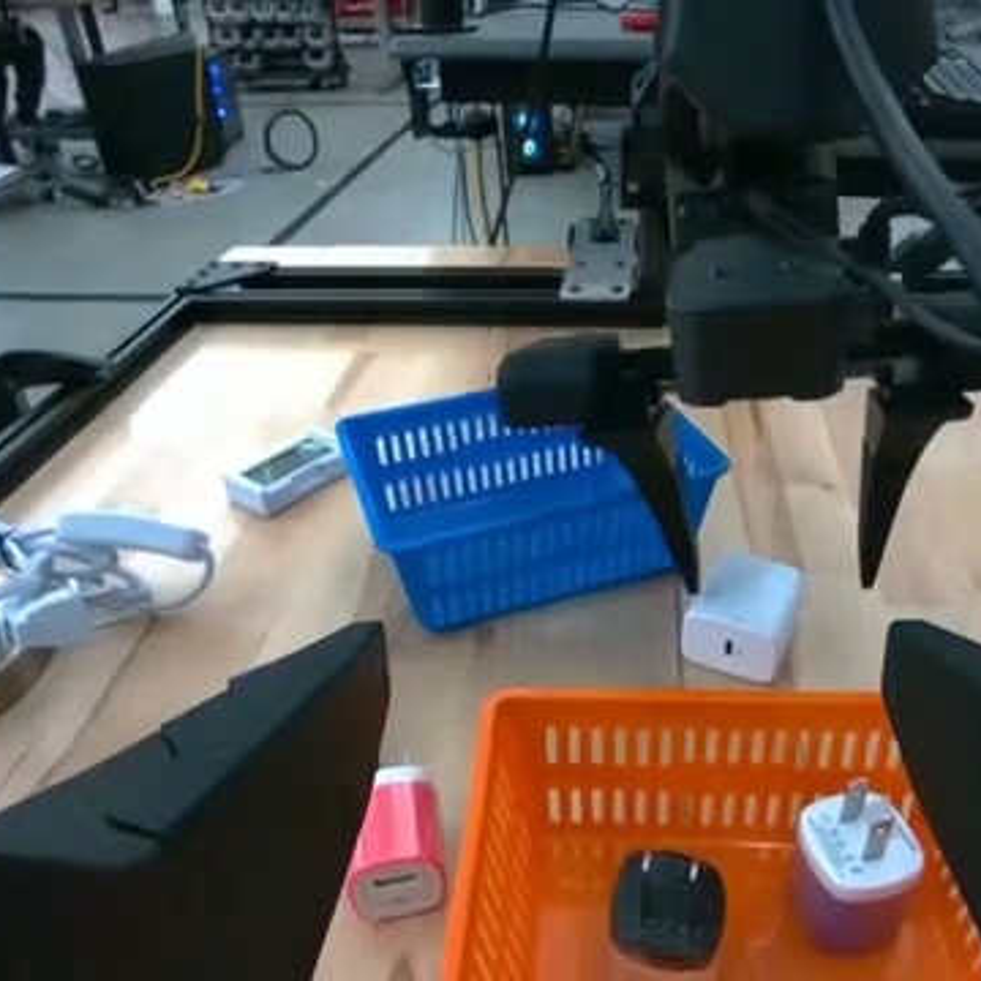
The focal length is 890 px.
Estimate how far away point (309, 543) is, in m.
0.434
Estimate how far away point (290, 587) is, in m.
0.406
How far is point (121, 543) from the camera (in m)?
0.374
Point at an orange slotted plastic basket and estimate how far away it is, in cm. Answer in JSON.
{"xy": [617, 772], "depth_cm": 27.0}
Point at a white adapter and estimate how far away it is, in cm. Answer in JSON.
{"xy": [737, 628], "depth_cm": 33.9}
